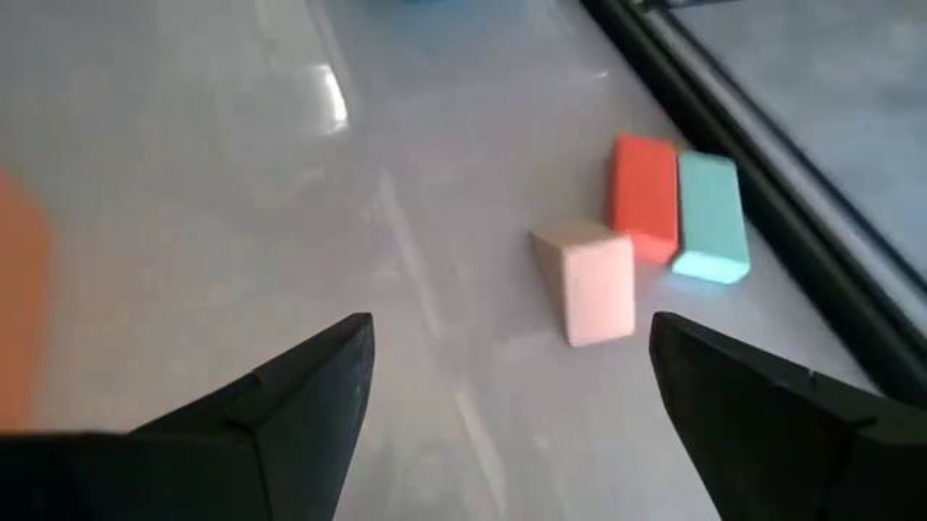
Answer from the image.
Question: Turn the image upside down: which of the light-blue block at 713,259 or the red block at 645,180 would now appear higher?
Answer: the light-blue block

Question: To move the light-blue block at 713,259 farther from the frame's centre, would a right or left pan of the camera help?
Answer: left

Question: The red block at 645,180 sits toward which compass direction, east or west, if this photo was taken with the camera level and looking north?
Answer: east

